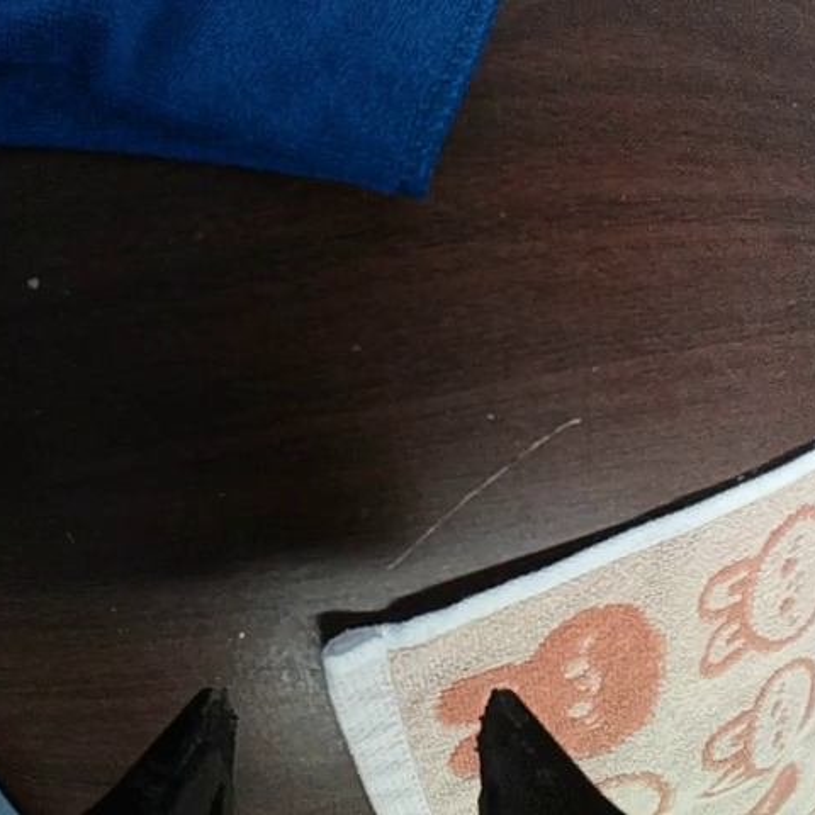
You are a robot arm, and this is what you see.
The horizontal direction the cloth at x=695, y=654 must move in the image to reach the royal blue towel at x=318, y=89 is left.
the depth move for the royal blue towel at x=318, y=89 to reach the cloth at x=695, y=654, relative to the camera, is farther
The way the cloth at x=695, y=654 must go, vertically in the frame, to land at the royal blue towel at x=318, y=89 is up.
